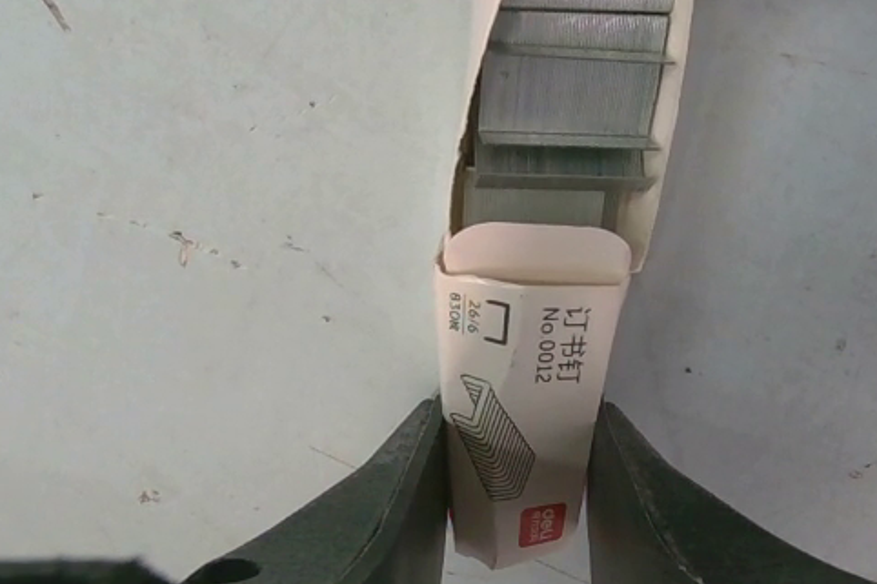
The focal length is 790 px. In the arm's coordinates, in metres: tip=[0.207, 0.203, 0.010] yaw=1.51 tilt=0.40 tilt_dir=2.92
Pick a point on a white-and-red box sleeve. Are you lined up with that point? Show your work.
White-and-red box sleeve: at (526, 415)
Where the gripper would land: (516, 412)
Offset right in the picture: about 0.001 m
Offset up in the picture: about 0.013 m
Picture right, in the arm's axes = (cos(yaw), sin(yaw)) = (cos(1.51), sin(1.51)) = (0.061, 0.998)
Picture up, in the arm's axes = (-sin(yaw), cos(yaw)) = (-0.998, 0.061)
Move = offset right * picture right + offset up * picture up = 0.001 * (0.061, 0.998) + 0.013 * (-0.998, 0.061) = (-0.013, 0.002) m
Target = tip + move = (0.207, 0.203) + (-0.013, 0.002) = (0.194, 0.205) m
Length of the move = sqrt((-0.013)^2 + 0.002^2) = 0.013 m
Lined up (within 0.02 m)? 0.013 < 0.02, so yes
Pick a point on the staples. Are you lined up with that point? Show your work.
Staples: at (574, 70)
Where the gripper would land: (516, 412)
Offset right in the picture: about 0.008 m
Offset up in the picture: about 0.065 m
Picture right, in the arm's axes = (cos(yaw), sin(yaw)) = (cos(1.51), sin(1.51)) = (0.061, 0.998)
Picture up, in the arm's axes = (-sin(yaw), cos(yaw)) = (-0.998, 0.061)
Move = offset right * picture right + offset up * picture up = 0.008 * (0.061, 0.998) + 0.065 * (-0.998, 0.061) = (-0.064, 0.012) m
Target = tip + move = (0.207, 0.203) + (-0.064, 0.012) = (0.143, 0.215) m
Length of the move = sqrt((-0.064)^2 + 0.012^2) = 0.065 m
Lined up (within 0.02 m)? 0.065 >= 0.02, so no
